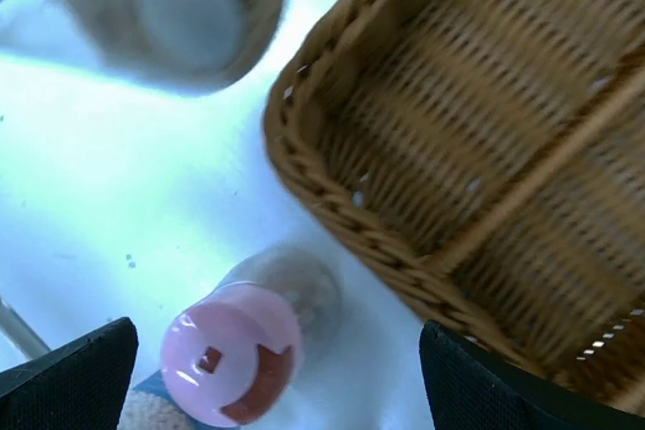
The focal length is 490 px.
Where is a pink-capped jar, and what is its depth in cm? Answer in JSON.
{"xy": [236, 347], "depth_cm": 17.0}
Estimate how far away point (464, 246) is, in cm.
19.3
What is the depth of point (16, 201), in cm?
29.9
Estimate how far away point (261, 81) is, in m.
0.259
